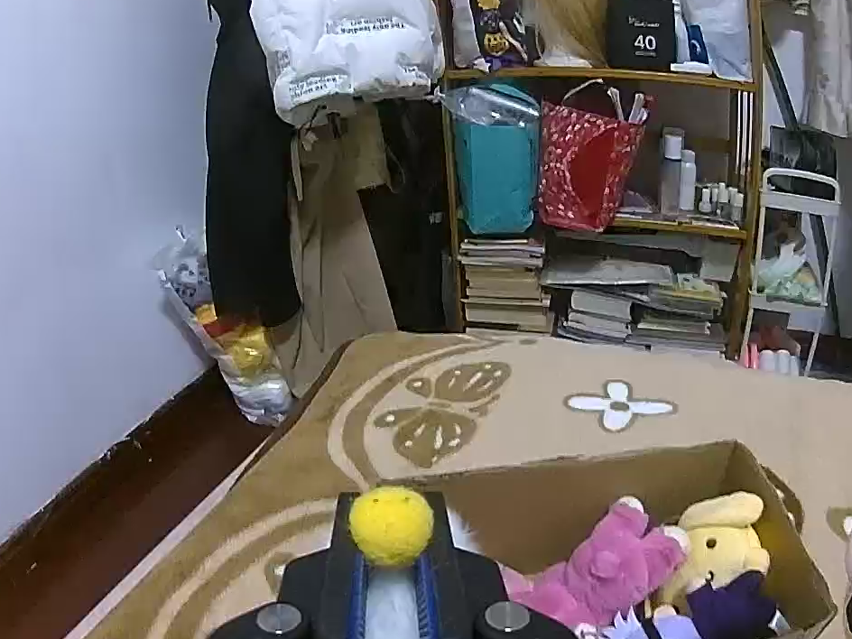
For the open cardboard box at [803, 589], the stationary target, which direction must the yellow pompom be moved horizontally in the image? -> right
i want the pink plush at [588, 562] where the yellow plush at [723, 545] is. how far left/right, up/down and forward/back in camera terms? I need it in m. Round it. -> 0.08 to the right, 0.01 up, 0.03 back
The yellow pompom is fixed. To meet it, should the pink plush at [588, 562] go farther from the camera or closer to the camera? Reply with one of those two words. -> closer
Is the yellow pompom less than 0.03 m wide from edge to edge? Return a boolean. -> True
